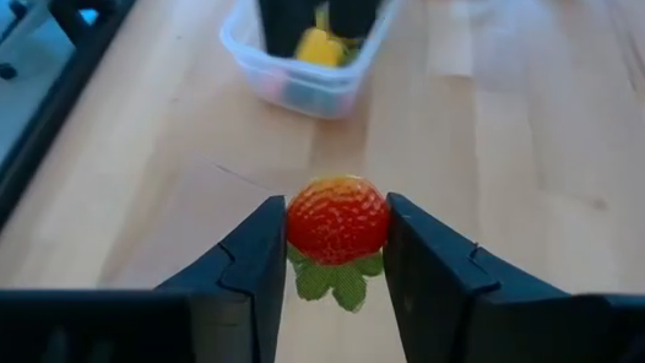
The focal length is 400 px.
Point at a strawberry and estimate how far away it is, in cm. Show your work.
Pixel: (339, 210)
Edge pixels: (337, 177), (337, 264)
Apparent size = 264 - 177 = 87 px
True size ≈ 2.1 cm
Depth = focal length × true size / apparent size = 400 × 2.1 / 87 = 9.7 cm
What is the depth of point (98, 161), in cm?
35.8
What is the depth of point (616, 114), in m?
0.342
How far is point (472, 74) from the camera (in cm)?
37.8
